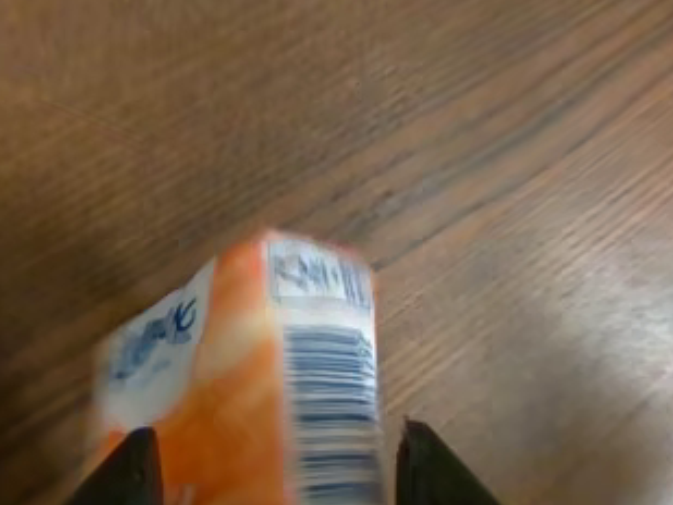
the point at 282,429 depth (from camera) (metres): 0.094
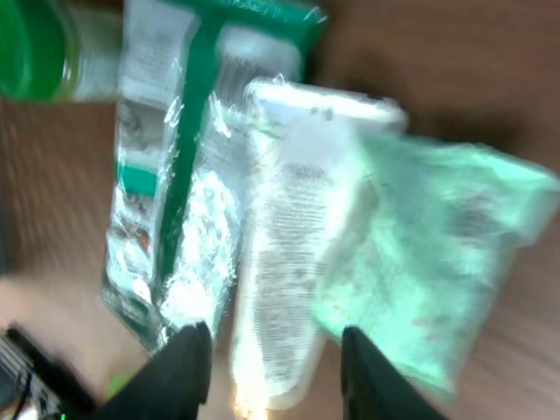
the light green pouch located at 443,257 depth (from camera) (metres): 0.169
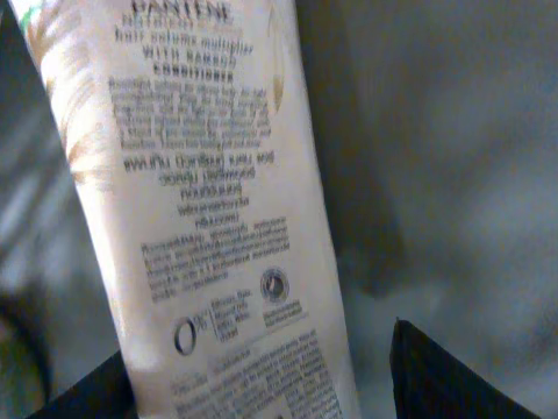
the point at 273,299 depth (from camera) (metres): 0.077
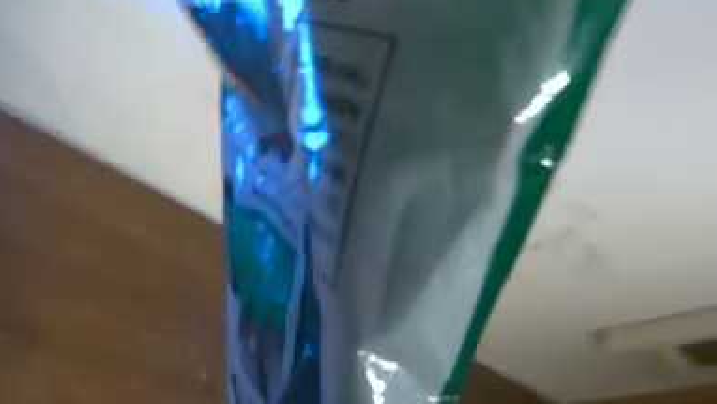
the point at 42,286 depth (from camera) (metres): 0.304
